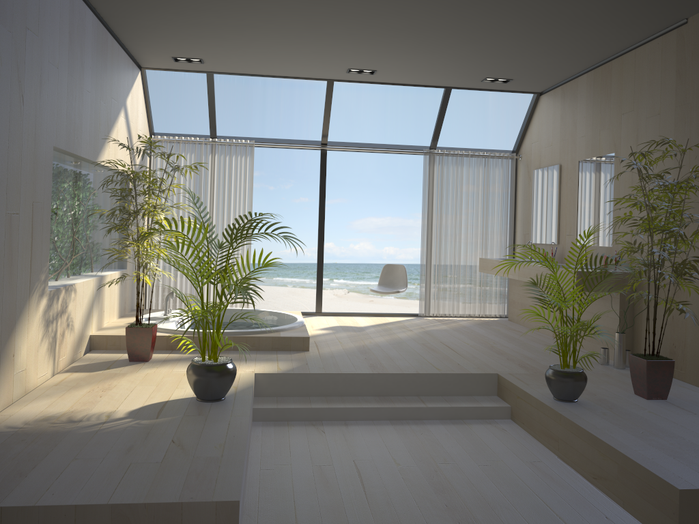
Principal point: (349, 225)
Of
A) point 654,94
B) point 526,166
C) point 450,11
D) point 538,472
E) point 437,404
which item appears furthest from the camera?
point 526,166

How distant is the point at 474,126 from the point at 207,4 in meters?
13.8

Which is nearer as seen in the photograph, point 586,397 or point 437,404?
point 586,397

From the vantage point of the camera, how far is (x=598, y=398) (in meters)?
3.98

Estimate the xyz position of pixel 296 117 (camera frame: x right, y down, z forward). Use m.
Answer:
(-1.55, -3.18, 17.67)

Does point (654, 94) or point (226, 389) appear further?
point (654, 94)

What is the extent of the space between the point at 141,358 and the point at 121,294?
1.58 m

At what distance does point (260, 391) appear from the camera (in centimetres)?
437

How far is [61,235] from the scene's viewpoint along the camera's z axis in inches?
173

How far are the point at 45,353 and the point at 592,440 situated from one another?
3.42 meters

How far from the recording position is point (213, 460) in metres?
2.72

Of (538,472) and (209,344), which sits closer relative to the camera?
(538,472)

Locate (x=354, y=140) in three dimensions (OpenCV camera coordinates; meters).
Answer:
(0.15, -2.52, 17.82)

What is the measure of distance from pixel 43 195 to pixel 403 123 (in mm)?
14637

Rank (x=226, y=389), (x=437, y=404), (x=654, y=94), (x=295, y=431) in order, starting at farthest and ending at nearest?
1. (x=654, y=94)
2. (x=437, y=404)
3. (x=295, y=431)
4. (x=226, y=389)

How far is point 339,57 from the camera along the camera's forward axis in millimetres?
5941

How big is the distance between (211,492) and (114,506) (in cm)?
36

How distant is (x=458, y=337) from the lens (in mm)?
6180

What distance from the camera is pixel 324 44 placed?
5.52m

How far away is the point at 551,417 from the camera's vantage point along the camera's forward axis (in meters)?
3.71

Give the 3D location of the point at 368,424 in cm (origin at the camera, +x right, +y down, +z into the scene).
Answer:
(13, 136, 413)

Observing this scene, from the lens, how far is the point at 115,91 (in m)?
5.56

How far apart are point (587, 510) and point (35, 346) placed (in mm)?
3330
